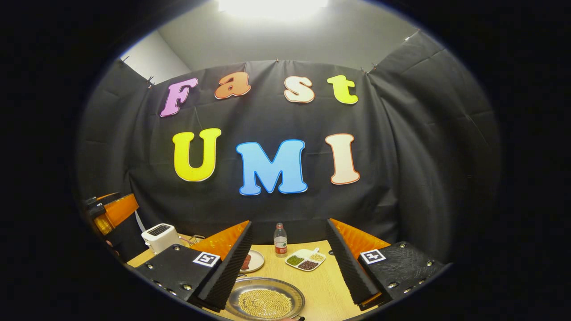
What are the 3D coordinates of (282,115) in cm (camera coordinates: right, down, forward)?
(-2.1, -29.0, 71.7)

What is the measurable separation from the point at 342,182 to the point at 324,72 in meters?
0.784

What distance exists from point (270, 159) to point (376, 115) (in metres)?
0.716

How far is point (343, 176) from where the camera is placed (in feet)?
2.372

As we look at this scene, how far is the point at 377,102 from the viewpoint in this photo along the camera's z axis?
710 mm

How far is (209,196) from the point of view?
69.6 cm

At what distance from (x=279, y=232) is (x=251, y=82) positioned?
3.042 feet

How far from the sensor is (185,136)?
67.1 centimetres

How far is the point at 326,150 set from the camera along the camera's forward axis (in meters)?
0.724

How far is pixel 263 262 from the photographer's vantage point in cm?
49.2

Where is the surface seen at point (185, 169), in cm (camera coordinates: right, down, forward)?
(-56.9, 3.3, 66.8)

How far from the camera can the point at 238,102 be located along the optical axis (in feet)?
2.311

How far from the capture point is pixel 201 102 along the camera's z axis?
68.3 cm

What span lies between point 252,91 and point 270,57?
0.395 meters

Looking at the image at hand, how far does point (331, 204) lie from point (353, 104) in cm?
67.8

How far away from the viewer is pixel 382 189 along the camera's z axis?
0.705 meters

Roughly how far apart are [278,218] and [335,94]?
0.875 meters

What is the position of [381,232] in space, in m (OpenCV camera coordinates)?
(0.599, 0.493, 0.655)

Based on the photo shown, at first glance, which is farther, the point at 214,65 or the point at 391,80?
the point at 214,65
